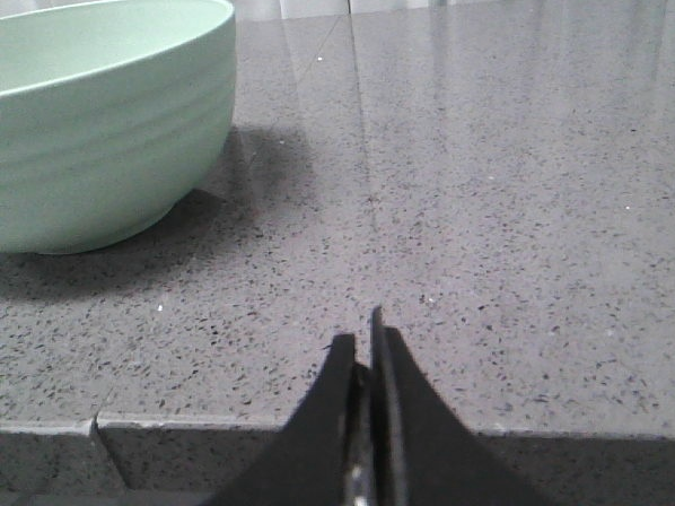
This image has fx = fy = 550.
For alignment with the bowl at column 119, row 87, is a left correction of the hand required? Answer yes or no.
yes
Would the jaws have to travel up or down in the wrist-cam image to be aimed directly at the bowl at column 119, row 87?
Move the hand up.
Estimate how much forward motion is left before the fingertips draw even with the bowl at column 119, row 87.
115 millimetres.
